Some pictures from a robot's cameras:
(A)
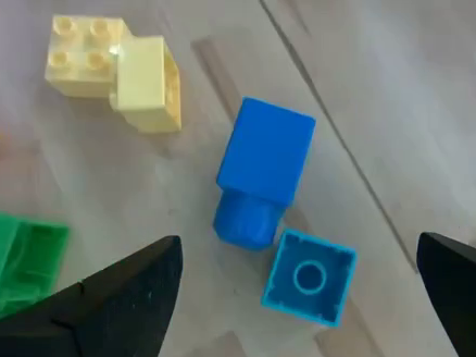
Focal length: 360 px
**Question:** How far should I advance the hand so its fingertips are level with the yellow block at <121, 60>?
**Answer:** Approx. 59 mm.

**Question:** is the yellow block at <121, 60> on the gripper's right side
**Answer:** No.

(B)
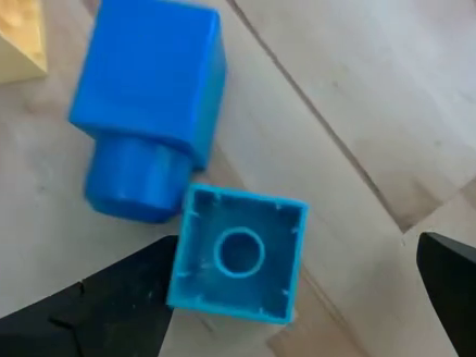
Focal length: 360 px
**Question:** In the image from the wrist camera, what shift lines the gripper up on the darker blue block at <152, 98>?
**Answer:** Left: 42 mm, then up: 47 mm.

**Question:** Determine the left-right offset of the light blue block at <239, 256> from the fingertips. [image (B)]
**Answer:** Left: 20 mm.

